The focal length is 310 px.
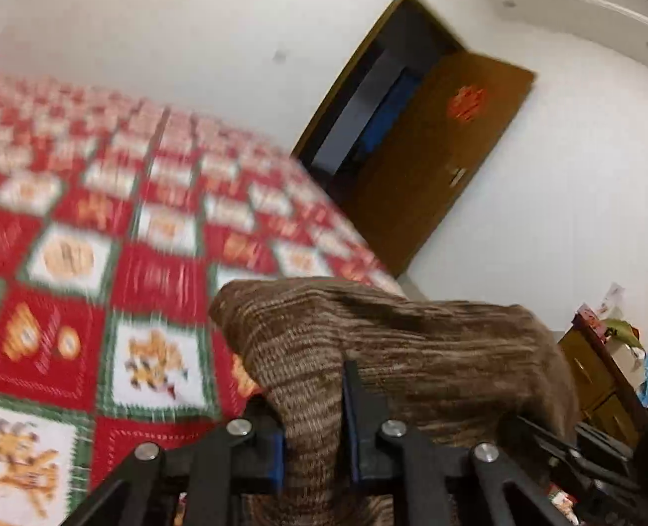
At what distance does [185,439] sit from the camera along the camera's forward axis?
0.526ft

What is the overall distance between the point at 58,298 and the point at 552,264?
1.971m

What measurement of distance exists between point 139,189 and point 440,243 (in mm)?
2083

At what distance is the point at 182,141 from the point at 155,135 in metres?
0.068

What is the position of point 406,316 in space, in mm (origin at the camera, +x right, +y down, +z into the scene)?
(41, 26, 143)

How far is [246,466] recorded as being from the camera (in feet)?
0.209

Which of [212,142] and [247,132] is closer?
[212,142]

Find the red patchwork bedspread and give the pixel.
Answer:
(52, 312)

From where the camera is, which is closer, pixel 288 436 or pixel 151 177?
pixel 288 436

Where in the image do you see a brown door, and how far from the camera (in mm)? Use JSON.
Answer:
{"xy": [436, 153], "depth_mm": 2141}

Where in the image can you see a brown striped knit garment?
[406,352]

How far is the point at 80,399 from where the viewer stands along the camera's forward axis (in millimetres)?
135

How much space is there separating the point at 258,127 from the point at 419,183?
1267 mm

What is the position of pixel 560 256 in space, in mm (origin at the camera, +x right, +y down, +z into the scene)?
(1361, -76, 1370)

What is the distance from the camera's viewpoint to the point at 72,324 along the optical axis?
0.561 ft

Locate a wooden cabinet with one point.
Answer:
(600, 377)

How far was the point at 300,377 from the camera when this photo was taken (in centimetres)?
9.8

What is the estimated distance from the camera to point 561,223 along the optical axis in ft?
4.571

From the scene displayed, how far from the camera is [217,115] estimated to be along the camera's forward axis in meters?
1.761

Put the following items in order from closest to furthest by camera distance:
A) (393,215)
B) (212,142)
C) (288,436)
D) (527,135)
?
(288,436) → (212,142) → (527,135) → (393,215)

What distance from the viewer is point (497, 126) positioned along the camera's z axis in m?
1.761
